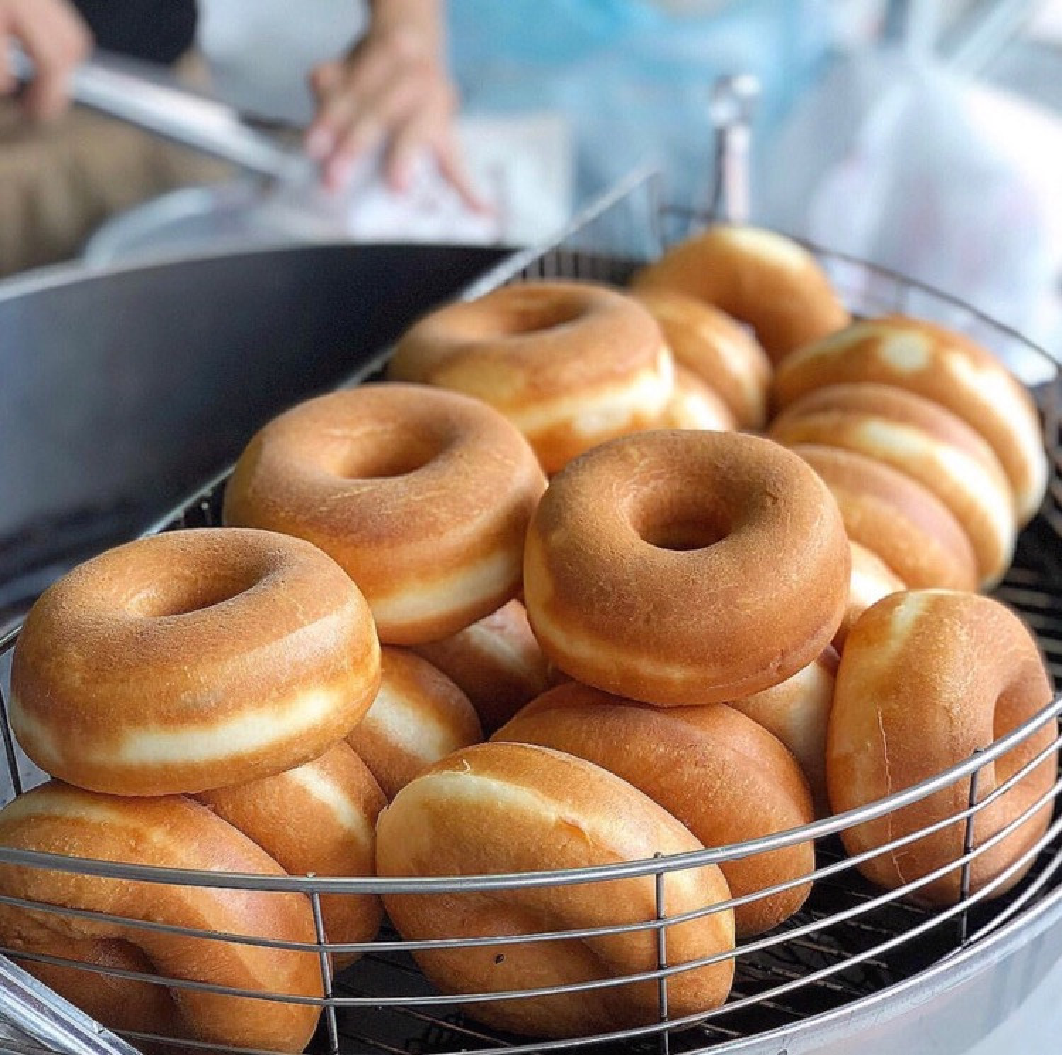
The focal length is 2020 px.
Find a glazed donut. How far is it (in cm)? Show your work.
Position in the image: (193, 662)
Opposite edges: (12, 698), (371, 628)
Size in the image = sqrt((371 - 12)**2 + (698 - 628)**2) = 366 px
Actual size ~ 10.0 cm
Distance = focal length * actual size / size in the image = 2020 * 10.0 / 366 = 55.2 cm
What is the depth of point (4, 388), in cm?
79.9
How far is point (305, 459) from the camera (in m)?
0.63
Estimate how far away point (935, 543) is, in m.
0.68
